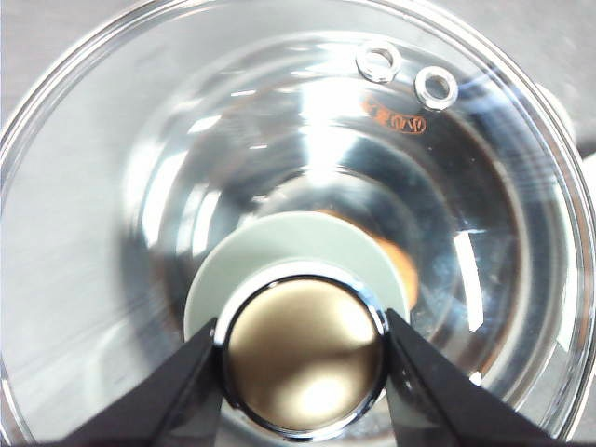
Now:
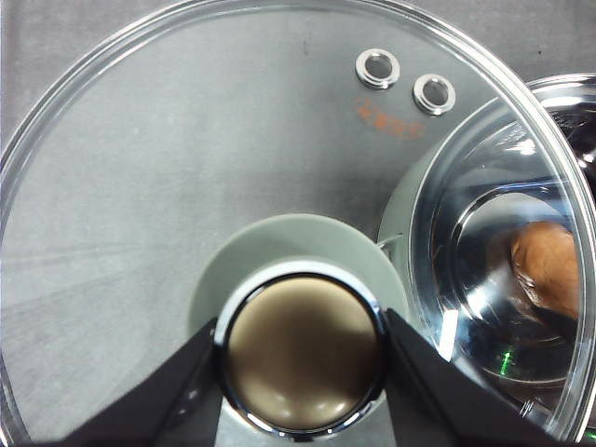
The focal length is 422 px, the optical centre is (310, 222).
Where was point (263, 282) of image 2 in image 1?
moved
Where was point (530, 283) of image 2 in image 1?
hidden
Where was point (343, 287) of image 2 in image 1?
moved
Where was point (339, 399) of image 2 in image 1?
moved
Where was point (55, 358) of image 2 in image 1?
out of view
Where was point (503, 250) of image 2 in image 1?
hidden
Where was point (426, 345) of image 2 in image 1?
on the gripper
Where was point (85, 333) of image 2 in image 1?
out of view
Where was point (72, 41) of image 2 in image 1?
out of view
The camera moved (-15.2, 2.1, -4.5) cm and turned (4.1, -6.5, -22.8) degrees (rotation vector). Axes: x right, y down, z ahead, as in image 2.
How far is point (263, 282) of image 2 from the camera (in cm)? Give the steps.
In image 1: it moved, so can't triangulate
Estimated depth ≈ 9.5 cm
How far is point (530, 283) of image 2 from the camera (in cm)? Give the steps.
In image 1: hidden, so can't triangulate
Estimated depth ≈ 32.0 cm
